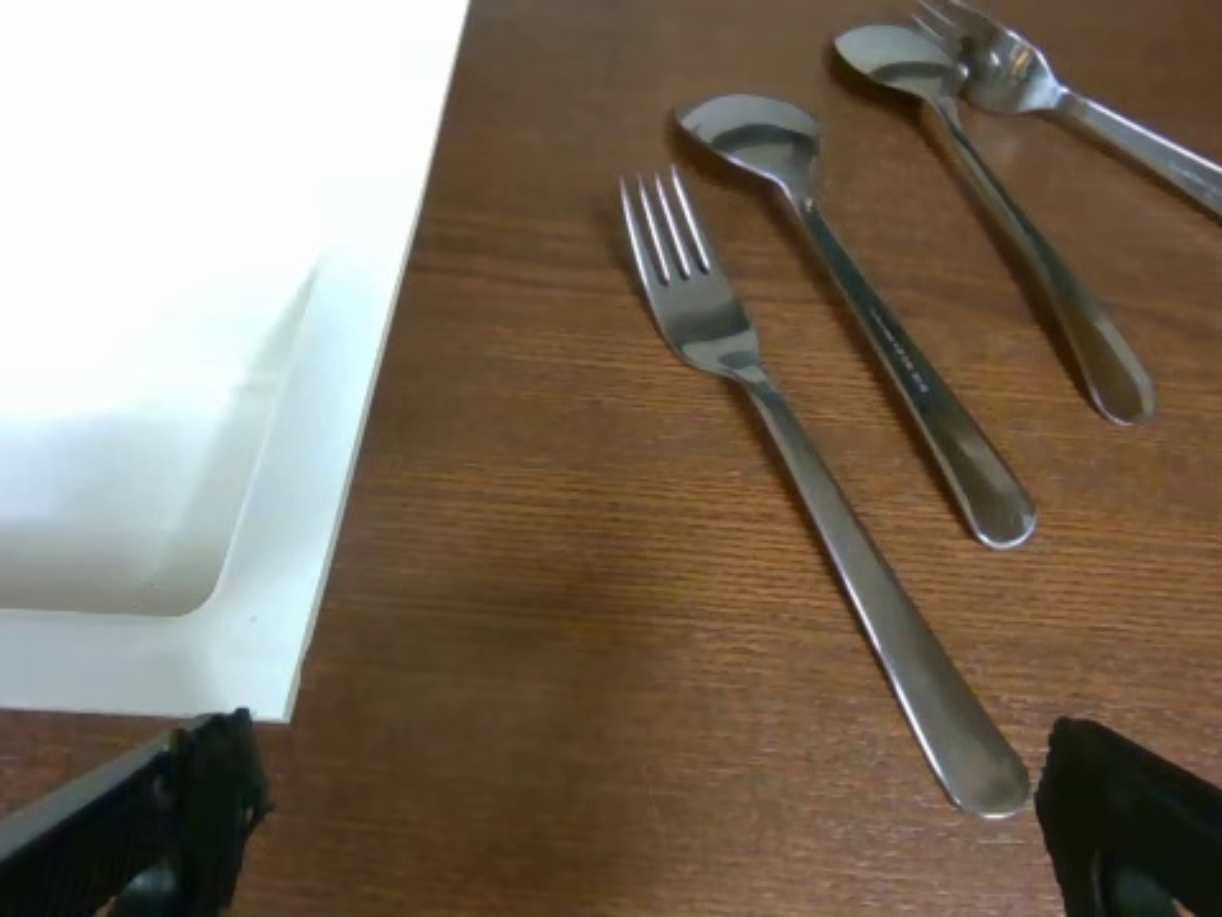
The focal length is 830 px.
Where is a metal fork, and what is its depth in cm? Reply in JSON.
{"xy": [693, 304], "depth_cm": 25.0}
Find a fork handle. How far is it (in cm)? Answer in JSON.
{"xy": [971, 755], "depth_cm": 18.7}
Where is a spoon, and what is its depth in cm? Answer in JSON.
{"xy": [762, 136], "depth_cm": 28.9}
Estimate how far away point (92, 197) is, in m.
0.260
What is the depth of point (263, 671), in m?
0.135
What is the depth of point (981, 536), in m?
0.214
